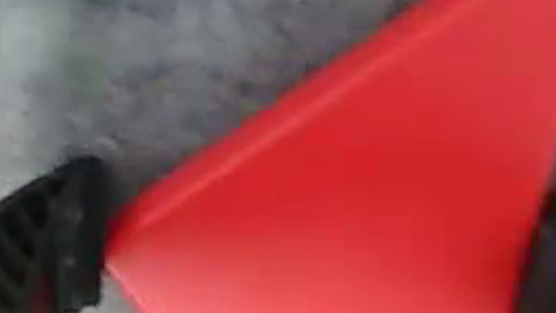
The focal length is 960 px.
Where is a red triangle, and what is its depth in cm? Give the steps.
Position in the image: (326, 260)
Endpoints: (215, 145), (528, 236)
Apparent size = sqrt((528 - 215)^2 + (236 - 145)^2) = 326 px
Real size ≈ 3.9 cm
Distance from the camera = focal length * real size / apparent size = 960 * 3.9 / 326 = 11.5 cm
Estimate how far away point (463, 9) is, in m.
0.108
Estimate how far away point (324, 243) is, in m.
0.119
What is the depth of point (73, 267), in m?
0.109
